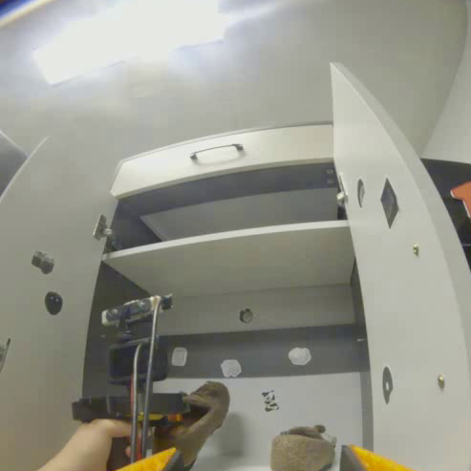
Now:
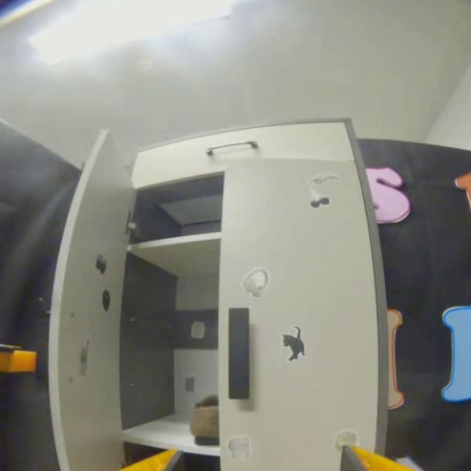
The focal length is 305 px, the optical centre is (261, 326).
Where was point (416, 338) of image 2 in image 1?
hidden
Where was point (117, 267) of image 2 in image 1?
[83, 274]
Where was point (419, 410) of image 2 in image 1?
hidden
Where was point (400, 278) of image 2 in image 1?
hidden
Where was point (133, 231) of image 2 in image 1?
[109, 239]
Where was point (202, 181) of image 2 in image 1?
[184, 186]
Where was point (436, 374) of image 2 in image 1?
hidden
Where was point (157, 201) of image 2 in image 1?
[138, 212]
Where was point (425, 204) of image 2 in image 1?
hidden
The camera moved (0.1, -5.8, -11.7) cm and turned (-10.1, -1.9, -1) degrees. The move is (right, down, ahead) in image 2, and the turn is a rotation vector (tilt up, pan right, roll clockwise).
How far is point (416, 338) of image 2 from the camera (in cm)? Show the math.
In image 1: hidden, so can't triangulate
Depth ~ 80.3 cm
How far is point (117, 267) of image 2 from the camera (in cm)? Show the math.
In image 1: (83, 274)
Lens distortion: too large to triangulate
Depth ~ 57.9 cm
